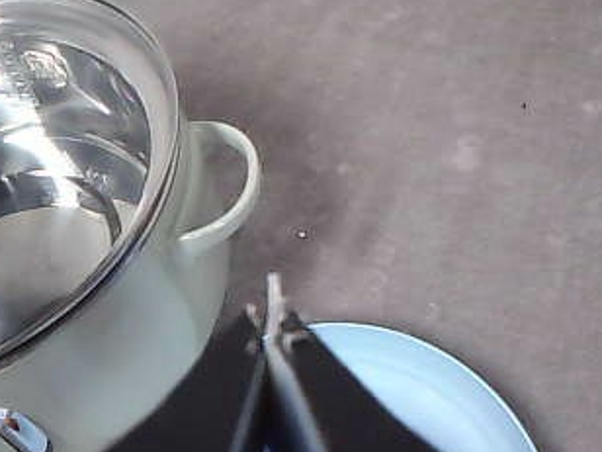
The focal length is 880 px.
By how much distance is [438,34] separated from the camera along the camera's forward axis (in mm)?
599

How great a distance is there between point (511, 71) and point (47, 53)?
29.2 cm

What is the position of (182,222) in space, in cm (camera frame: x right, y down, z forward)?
(-5.4, -0.2, 40.1)

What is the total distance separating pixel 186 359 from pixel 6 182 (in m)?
0.175

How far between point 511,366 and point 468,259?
0.218ft

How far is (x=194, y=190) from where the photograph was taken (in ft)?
1.349

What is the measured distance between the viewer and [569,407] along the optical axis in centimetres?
45.0

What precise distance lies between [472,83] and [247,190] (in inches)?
9.05

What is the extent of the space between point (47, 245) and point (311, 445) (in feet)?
1.523

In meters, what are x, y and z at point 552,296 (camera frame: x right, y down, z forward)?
(0.135, 0.037, 0.483)

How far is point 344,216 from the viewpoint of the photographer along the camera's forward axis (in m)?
0.528

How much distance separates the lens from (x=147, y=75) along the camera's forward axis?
0.419 m

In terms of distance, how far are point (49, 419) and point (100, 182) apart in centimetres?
18.0

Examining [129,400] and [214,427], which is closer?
[214,427]

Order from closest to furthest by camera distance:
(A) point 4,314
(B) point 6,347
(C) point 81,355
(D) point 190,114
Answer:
(B) point 6,347 < (C) point 81,355 < (A) point 4,314 < (D) point 190,114

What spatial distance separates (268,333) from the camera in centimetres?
12.1

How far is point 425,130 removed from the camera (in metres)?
0.554

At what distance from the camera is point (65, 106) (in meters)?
0.499

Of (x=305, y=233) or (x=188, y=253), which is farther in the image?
(x=305, y=233)

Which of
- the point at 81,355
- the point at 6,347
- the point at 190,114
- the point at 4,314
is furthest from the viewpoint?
the point at 190,114

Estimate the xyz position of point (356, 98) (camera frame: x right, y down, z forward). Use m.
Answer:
(0.037, -0.084, 0.576)

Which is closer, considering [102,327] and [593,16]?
[102,327]

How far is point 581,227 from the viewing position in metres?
0.503
